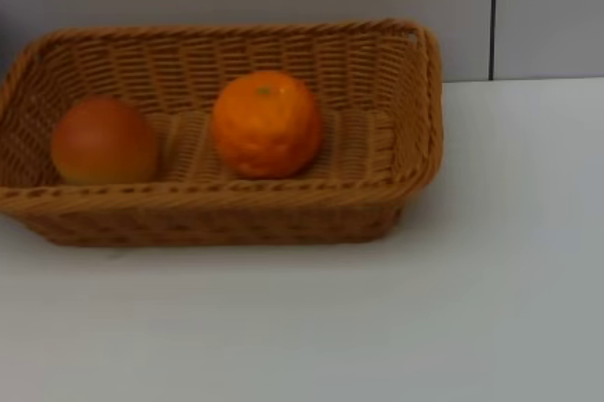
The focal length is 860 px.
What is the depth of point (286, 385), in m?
0.474
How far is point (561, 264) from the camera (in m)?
0.530
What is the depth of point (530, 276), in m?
0.525
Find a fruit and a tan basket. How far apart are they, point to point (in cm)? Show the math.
Fruit: at (268, 121), depth ≈ 55.1 cm
Tan basket: at (373, 72), depth ≈ 62.9 cm
Gap in the image plane ≈ 8.3 cm
Depth gap = 62.9 - 55.1 = 7.8 cm
Straight-line distance = sqrt(gap in the image plane^2 + depth gap^2) = sqrt(8.3^2 + 7.8^2) = 11.4 cm
